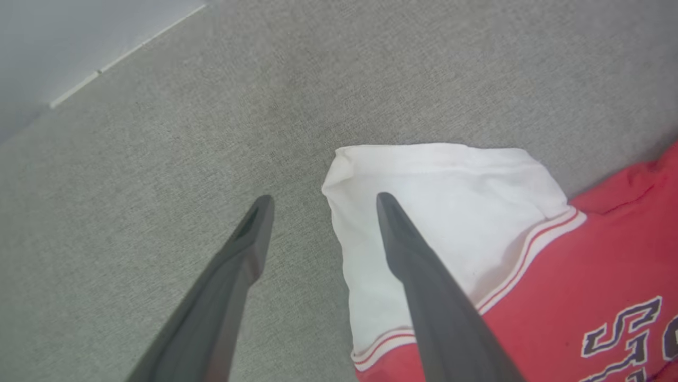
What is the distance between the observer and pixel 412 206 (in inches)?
6.60

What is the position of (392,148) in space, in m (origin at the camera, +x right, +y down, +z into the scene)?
(0.035, -0.022, 0.169)

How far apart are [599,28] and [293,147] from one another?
23.7 cm

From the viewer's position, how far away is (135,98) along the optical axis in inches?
6.83

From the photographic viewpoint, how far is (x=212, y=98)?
0.563ft

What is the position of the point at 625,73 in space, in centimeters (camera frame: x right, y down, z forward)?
(20.7, -7.9, 17.5)

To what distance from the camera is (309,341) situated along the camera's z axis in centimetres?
16.9

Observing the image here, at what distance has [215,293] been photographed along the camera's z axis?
0.219 ft

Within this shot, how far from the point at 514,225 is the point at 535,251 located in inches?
1.03

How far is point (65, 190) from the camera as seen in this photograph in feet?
0.56

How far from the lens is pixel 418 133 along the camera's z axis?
0.17 meters

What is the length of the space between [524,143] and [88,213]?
0.30m

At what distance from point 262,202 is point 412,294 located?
0.06 meters

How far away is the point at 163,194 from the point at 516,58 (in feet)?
0.84

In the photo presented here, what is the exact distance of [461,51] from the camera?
17.3 centimetres

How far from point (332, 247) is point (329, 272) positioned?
16 millimetres

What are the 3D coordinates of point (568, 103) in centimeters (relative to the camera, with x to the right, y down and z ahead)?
(15.9, -5.5, 17.4)

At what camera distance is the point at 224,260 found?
75 mm
